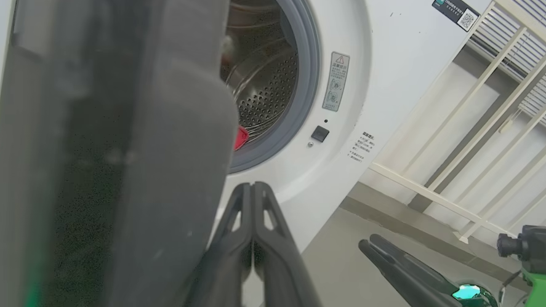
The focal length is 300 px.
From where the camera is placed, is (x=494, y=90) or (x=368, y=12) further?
(x=494, y=90)

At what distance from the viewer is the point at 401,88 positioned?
0.414 meters

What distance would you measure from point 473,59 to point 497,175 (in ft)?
1.763

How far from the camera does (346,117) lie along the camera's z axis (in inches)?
17.39

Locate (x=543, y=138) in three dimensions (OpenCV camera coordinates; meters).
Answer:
(1.082, -0.062, 1.240)

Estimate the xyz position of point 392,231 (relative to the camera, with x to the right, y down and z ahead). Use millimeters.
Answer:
(508, 332, 1333)

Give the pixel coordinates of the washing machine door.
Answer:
[103, 143]

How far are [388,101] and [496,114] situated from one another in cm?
107.4

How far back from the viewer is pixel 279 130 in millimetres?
448

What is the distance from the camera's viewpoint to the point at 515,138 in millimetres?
1247

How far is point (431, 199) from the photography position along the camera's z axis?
1.358m

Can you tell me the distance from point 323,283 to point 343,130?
1.867 ft

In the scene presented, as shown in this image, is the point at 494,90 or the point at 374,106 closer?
the point at 374,106

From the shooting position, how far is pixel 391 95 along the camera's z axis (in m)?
0.417

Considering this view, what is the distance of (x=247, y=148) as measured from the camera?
0.475 metres

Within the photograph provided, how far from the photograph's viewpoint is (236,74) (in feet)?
2.177

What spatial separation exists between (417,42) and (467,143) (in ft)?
3.534
